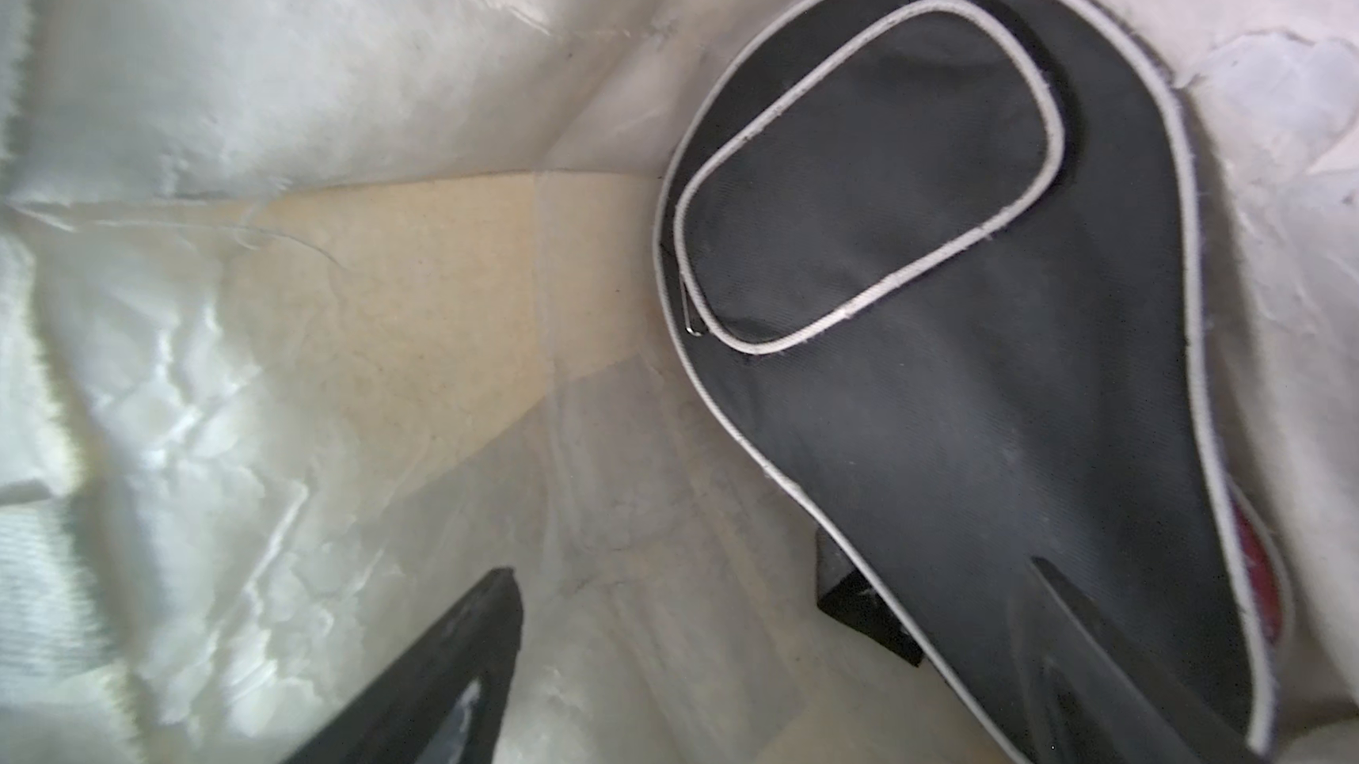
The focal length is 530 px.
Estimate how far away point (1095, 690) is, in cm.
7.0
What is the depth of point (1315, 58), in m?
0.12
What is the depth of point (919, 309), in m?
0.19
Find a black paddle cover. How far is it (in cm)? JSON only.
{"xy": [932, 313], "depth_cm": 19.2}
